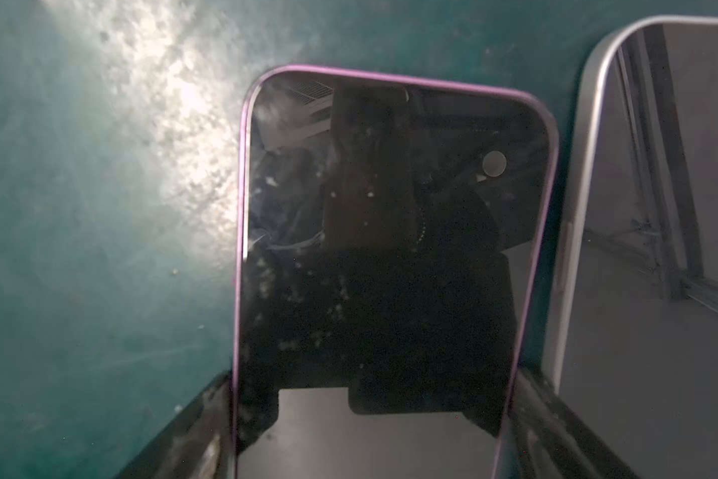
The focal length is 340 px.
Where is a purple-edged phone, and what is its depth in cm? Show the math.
Position in the image: (399, 173)
Opposite edges: (238, 285), (527, 295)
Span in the image = √((527 - 238)² + (295 - 285)²) = 289 px
Physical span ≈ 7.4 cm
Distance = focal length · physical span / span in the image = 340 · 7.4 / 289 = 8.7 cm
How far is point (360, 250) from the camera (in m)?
0.082
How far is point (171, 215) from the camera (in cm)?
8.8
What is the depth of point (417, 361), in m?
0.088
